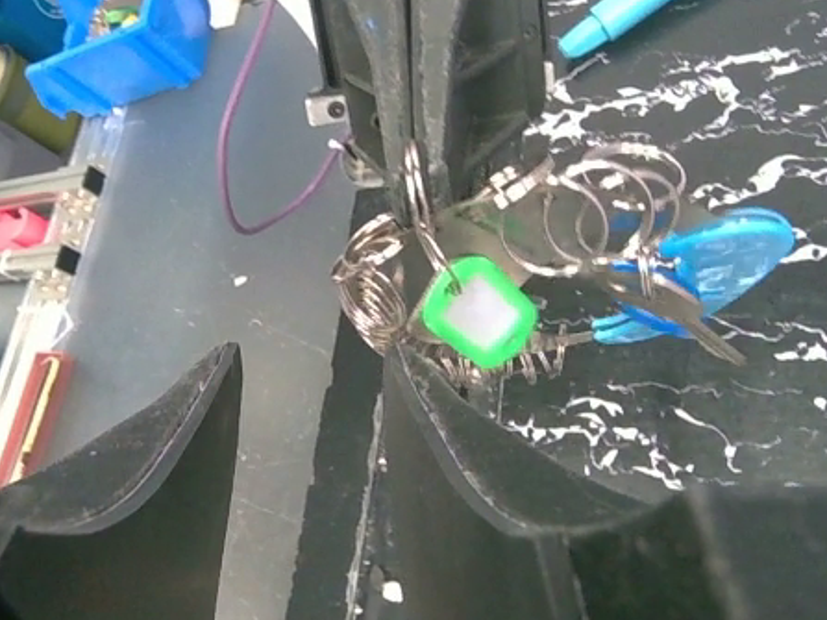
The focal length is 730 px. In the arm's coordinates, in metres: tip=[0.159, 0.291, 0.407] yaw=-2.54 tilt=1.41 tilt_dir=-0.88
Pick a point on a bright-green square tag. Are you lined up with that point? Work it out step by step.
Bright-green square tag: pixel (476, 317)
Going straight down, the gripper lands at: (640, 571)
Error right in the image ≈ 0.030 m (measured in the arm's xy plane; from this camera angle, the point appears left of the landing spot)
Error up in the image ≈ 0.011 m
Image right, in the arm's axes = (cos(yaw), sin(yaw)) = (cos(-2.54), sin(-2.54)) = (-0.824, -0.566)
Image up, in the arm's axes = (-sin(yaw), cos(yaw)) = (0.566, -0.824)
Move = error right × image right + error up × image up = 0.030 × (-0.824, -0.566) + 0.011 × (0.566, -0.824) = (-0.018, -0.026) m
Goal = tip + move = (0.159, 0.291) + (-0.018, -0.026) = (0.141, 0.265) m
Distance to move = √((-0.018)² + (-0.026)²) = 0.032 m
Lined up (within 0.02 m)? 0.032 ≥ 0.02, so no
